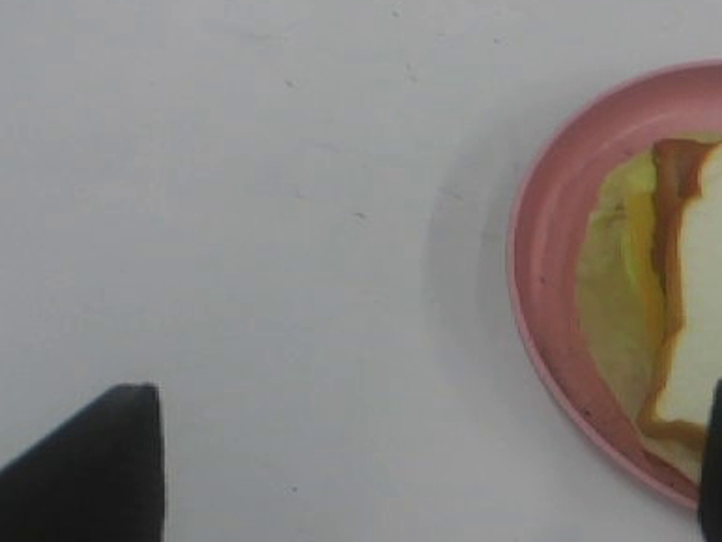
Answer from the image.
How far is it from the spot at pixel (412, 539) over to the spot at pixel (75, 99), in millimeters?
Roughly 257 millimeters.
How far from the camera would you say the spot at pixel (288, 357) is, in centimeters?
38.5 centimeters from the camera.
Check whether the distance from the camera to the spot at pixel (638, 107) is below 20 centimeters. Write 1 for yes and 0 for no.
0
